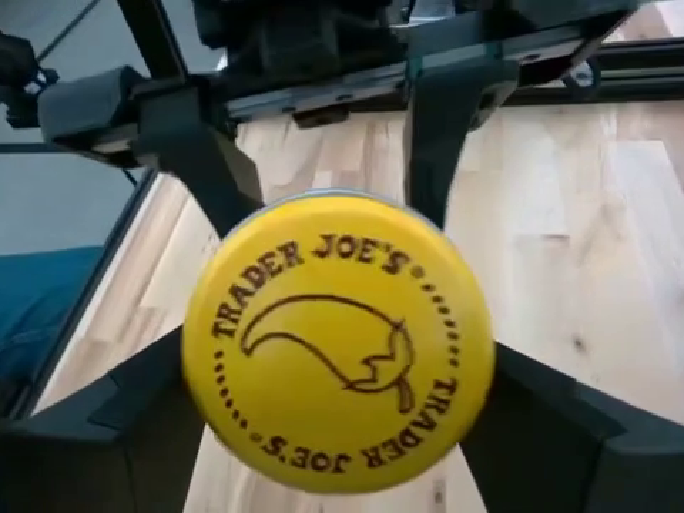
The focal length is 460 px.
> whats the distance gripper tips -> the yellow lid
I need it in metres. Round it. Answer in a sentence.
It measures 0.04 metres.
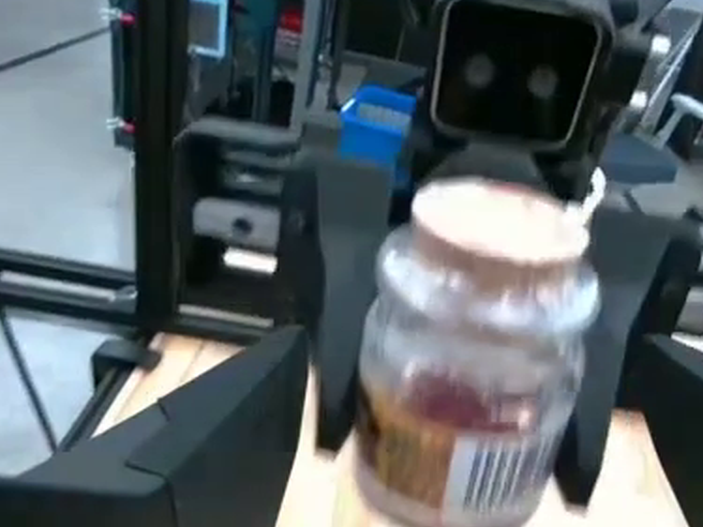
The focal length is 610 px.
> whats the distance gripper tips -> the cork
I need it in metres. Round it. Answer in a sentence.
It measures 0.03 metres.
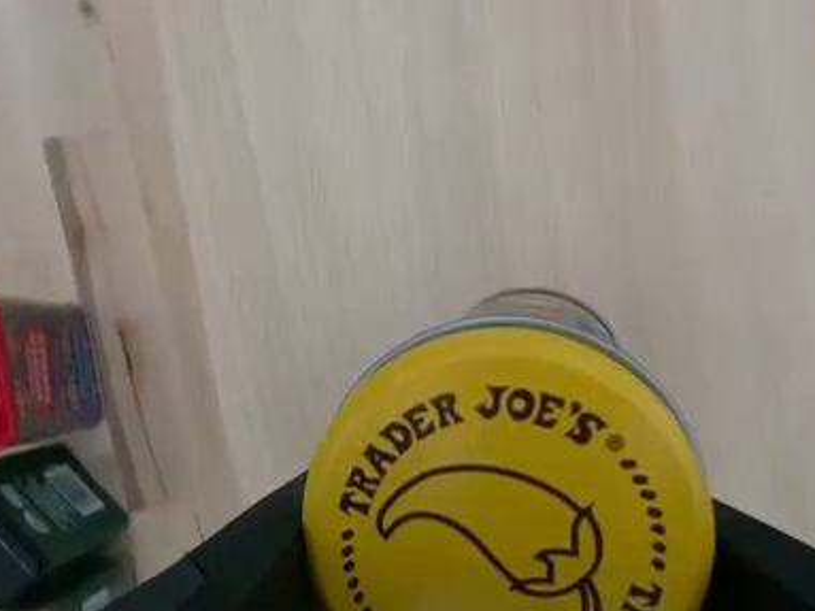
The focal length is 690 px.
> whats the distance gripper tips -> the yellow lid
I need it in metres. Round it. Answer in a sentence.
It measures 0.03 metres.
